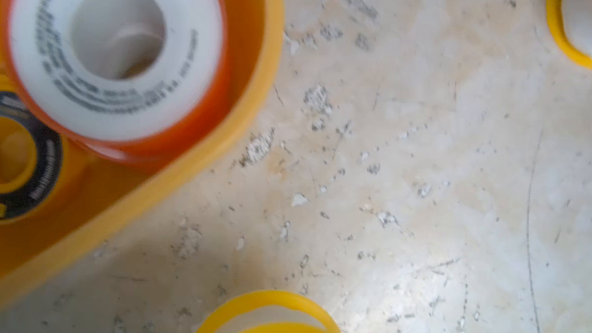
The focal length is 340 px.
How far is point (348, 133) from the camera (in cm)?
16.9
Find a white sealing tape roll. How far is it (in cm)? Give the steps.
Location: (113, 1)
Endpoints: (6, 41), (226, 35)
Size in the image = √((226 − 6)² + (41 − 35)²) = 220 px
Real size ≈ 6.8 cm
Distance = focal length × real size ÷ size in the image = 340 × 6.8 ÷ 220 = 10.5 cm
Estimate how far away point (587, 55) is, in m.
0.179
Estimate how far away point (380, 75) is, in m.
0.172
